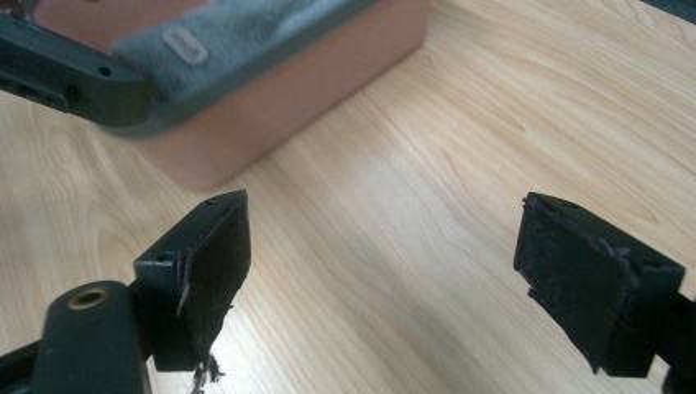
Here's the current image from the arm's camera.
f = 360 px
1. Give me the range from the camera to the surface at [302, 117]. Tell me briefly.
The z-distance from the camera to the surface at [302, 117] is 264 mm.
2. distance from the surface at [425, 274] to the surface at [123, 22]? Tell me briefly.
The Euclidean distance from the surface at [425, 274] to the surface at [123, 22] measures 315 mm.
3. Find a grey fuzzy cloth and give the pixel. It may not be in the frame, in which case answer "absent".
[238, 32]
